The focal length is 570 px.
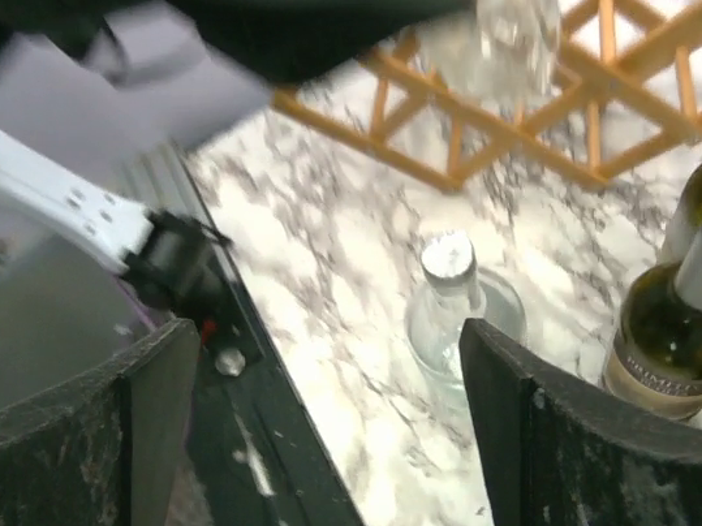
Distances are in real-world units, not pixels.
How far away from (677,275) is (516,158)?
1.203 feet

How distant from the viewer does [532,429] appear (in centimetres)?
9.2

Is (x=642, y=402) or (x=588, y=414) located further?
(x=642, y=402)

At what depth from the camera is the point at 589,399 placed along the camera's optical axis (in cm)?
9.0

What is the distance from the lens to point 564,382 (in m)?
0.097

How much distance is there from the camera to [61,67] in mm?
679

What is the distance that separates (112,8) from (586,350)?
468 mm

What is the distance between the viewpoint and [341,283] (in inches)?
24.72

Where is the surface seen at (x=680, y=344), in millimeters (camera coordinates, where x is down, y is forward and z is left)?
(46, 315, -185)

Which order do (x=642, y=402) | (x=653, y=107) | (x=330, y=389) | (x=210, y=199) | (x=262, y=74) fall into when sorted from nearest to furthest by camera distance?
(x=262, y=74) → (x=642, y=402) → (x=653, y=107) → (x=330, y=389) → (x=210, y=199)

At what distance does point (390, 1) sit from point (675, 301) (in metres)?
0.229

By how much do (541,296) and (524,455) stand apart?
1.601ft

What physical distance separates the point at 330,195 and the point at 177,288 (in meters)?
0.233

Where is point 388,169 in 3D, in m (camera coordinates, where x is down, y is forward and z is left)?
(-0.114, 0.689, -0.046)

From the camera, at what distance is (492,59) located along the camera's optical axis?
222 millimetres

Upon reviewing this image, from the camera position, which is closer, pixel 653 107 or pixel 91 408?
pixel 91 408

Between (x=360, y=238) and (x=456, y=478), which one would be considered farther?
(x=360, y=238)

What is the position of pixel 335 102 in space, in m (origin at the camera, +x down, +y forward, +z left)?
(-0.220, 0.771, 0.021)

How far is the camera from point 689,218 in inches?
14.63

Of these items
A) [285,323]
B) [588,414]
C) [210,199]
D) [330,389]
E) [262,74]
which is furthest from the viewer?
[210,199]

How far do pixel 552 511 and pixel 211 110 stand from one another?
2.686 ft

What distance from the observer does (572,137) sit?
2.096 ft

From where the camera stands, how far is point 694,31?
420mm
